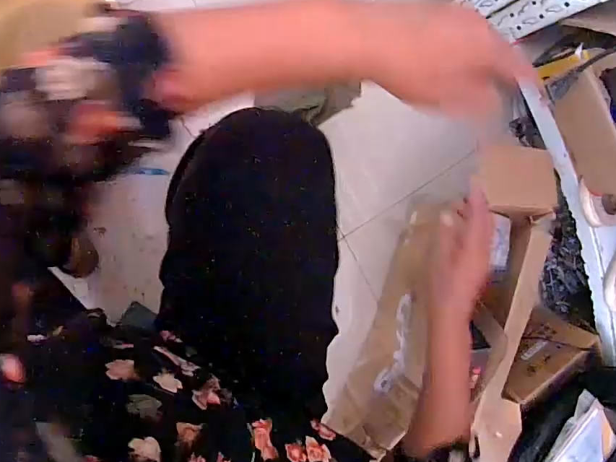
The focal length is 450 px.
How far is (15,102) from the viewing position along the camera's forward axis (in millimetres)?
171

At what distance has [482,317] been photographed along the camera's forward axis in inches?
27.32

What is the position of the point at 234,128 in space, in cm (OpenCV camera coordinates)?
(-5.6, -8.2, 34.7)

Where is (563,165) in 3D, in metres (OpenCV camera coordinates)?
(0.443, -0.111, 0.664)

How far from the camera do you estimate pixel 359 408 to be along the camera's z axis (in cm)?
77.7

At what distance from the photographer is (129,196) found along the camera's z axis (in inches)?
29.63

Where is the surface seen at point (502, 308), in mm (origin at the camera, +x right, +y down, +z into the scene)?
(335, 122, 696)

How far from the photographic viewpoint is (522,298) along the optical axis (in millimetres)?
690

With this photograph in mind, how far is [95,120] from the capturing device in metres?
0.189

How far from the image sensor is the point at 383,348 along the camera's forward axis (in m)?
0.784

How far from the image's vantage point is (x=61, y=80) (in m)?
0.175

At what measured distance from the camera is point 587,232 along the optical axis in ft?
2.257
